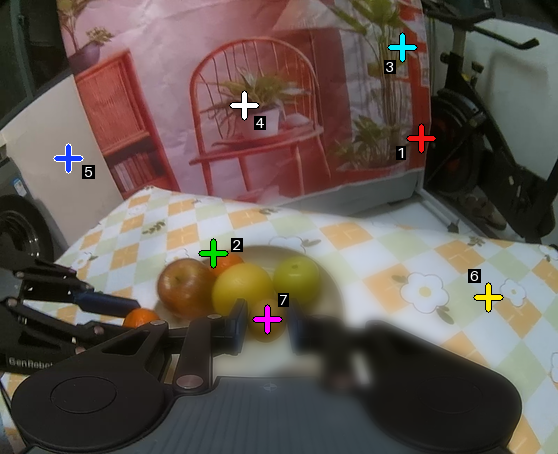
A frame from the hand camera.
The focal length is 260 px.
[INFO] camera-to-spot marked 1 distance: 35.2 in.
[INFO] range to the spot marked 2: 14.2 in.
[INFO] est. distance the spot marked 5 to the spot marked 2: 43.6 in.
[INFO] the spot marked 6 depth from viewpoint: 8.1 in.
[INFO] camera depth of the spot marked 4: 28.7 in.
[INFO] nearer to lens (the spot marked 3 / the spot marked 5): The spot marked 3.
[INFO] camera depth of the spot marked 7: 5.3 in.
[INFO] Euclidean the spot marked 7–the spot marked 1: 43.8 in.
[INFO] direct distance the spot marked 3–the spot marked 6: 36.8 in.
